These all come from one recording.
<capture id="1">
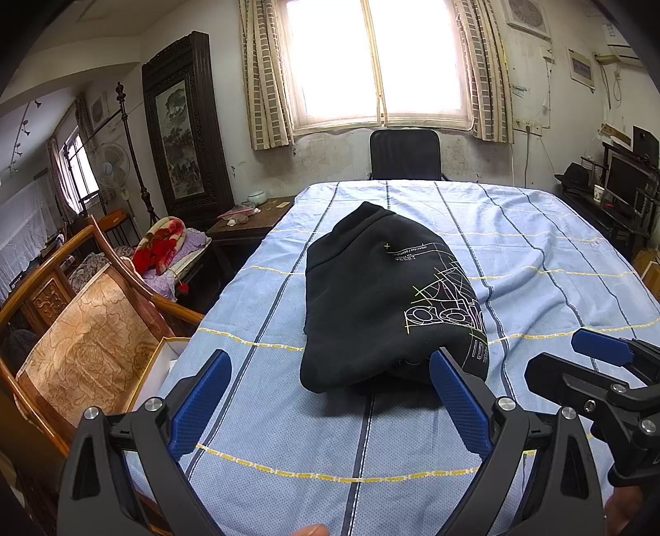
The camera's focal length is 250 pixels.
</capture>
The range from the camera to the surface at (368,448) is 8 inches.
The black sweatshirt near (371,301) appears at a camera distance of 10 inches.
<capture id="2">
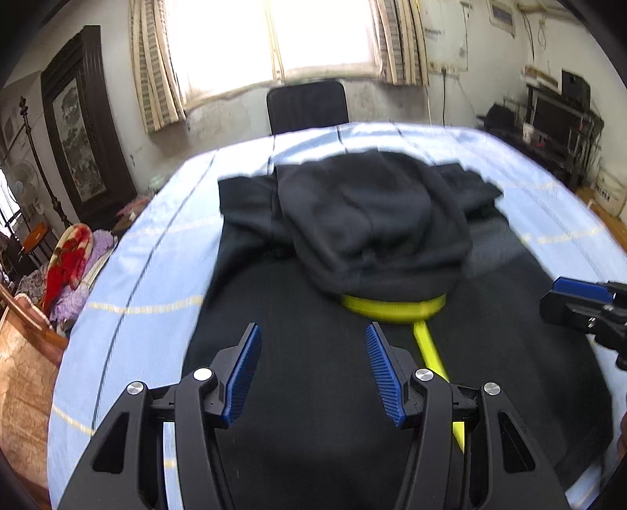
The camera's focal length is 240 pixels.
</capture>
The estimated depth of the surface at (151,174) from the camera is 48 inches.
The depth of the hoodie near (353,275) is 7 inches.
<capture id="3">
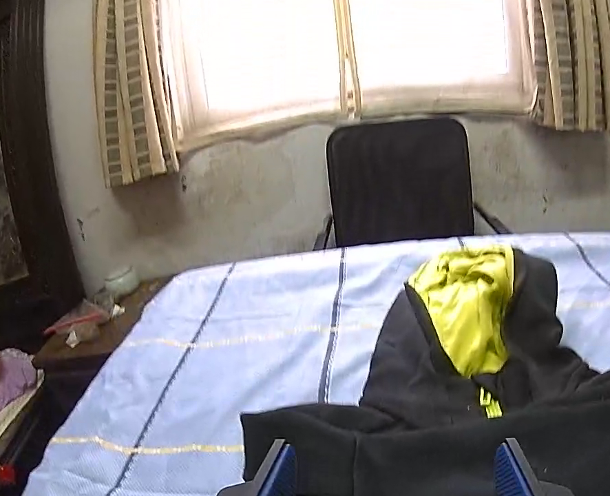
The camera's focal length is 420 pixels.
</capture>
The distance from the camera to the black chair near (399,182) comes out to 48 inches.
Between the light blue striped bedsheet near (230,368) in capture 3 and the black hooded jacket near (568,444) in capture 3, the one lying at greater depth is the light blue striped bedsheet.
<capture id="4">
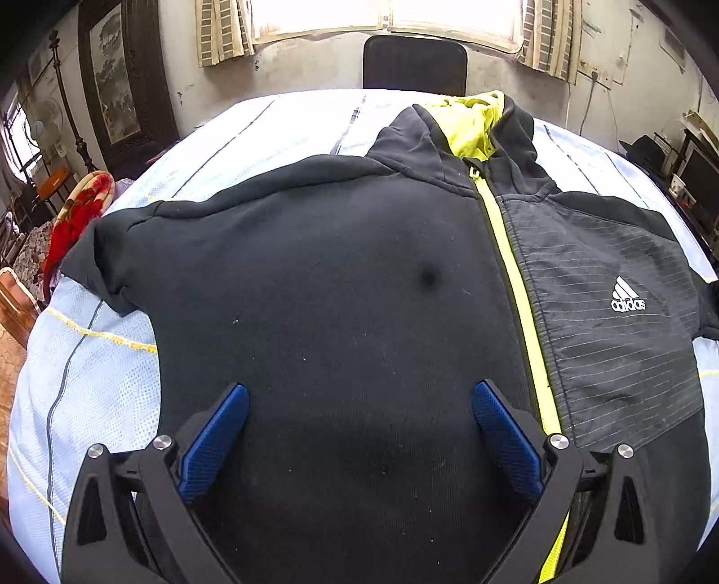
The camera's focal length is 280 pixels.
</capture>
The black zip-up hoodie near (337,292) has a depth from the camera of 5 inches.
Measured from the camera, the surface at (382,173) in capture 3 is 48 inches away.
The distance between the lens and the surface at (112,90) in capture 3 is 45 inches.
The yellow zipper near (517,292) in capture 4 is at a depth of 5 inches.
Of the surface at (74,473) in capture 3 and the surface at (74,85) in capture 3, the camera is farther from the surface at (74,85) in capture 3.
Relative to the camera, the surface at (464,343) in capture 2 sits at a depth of 6 inches.
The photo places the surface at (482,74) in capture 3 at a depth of 45 inches.
